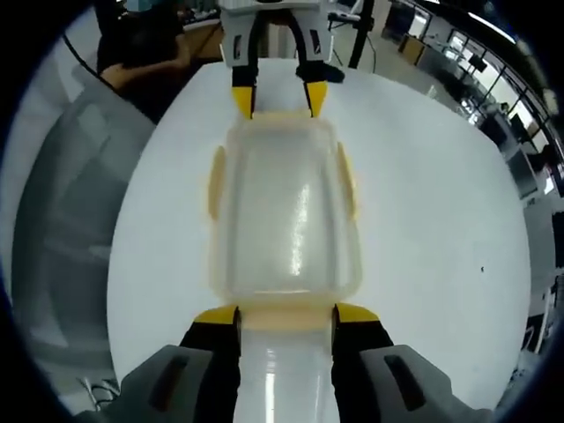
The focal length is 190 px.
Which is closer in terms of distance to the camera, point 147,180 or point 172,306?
point 172,306

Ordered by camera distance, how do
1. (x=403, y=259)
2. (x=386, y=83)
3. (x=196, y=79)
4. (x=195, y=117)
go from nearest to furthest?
(x=403, y=259) < (x=195, y=117) < (x=196, y=79) < (x=386, y=83)

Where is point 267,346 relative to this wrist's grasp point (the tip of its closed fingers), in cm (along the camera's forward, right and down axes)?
(2.1, -2.8, 7.1)

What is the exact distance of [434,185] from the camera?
8.78 inches

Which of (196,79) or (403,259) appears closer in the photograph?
(403,259)

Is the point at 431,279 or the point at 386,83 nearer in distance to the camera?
the point at 431,279

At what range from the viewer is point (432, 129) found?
279 mm

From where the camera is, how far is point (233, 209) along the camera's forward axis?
7.14 inches

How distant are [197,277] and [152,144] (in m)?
0.23

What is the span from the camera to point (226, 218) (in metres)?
0.18

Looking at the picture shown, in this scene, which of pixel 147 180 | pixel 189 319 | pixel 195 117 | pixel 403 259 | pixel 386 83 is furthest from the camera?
pixel 386 83

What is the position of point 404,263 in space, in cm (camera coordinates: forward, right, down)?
(18.1, 14.0, 5.4)

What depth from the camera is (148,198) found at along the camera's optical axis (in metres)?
0.20

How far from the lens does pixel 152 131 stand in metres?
0.24

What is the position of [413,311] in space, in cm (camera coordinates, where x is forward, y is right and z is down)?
(16.0, 15.3, 11.2)

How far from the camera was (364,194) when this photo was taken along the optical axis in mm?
208

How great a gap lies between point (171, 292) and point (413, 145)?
1.346 feet

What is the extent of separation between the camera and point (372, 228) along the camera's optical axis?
0.19 metres

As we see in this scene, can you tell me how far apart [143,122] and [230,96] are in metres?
0.17

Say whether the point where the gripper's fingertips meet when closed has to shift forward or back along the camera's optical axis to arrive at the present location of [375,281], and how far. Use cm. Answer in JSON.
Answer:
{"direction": "forward", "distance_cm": 4.6}

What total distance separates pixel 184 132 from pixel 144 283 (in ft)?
0.72

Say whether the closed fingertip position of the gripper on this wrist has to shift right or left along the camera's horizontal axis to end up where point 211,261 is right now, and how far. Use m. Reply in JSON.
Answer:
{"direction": "left", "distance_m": 0.085}

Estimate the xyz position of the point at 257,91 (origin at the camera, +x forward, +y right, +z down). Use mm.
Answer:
(275, -47, -223)

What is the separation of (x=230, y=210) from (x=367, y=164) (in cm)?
18.2

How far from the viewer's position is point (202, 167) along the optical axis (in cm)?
21.4

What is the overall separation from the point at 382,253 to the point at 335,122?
0.20m

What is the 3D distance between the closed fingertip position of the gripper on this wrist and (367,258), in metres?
0.10
